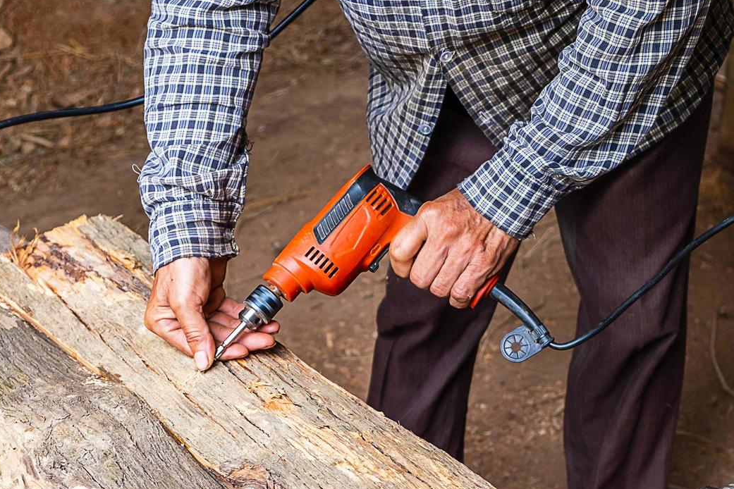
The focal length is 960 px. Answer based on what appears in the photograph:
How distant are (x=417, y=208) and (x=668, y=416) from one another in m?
0.84

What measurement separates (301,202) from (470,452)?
4.80 ft

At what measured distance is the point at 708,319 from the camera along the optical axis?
322cm

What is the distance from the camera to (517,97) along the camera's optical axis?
182 cm

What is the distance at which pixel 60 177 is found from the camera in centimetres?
421

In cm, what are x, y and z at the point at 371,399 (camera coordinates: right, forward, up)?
(1, 230, -38)

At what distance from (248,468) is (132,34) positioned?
4.10 metres

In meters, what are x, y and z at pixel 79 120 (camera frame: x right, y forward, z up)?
(-1.40, 4.63, 0.60)

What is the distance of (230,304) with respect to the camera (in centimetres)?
175

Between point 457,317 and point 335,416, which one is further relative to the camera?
point 457,317

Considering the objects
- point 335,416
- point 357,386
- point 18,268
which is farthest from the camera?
point 357,386

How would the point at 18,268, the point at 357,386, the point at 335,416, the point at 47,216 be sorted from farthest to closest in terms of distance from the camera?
the point at 47,216, the point at 357,386, the point at 18,268, the point at 335,416

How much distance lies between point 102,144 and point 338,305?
65.5 inches

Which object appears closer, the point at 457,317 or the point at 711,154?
the point at 457,317

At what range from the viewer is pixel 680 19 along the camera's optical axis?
1.53 metres

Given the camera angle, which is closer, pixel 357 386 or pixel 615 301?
pixel 615 301

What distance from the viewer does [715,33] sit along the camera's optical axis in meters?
1.81

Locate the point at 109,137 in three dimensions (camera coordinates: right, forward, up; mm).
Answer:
(-1208, 4478, 501)

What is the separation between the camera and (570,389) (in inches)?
86.1

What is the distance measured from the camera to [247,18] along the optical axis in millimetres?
1786

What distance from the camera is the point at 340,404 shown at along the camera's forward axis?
1554 mm

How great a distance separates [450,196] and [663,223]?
0.48m

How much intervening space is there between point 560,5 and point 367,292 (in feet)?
6.23
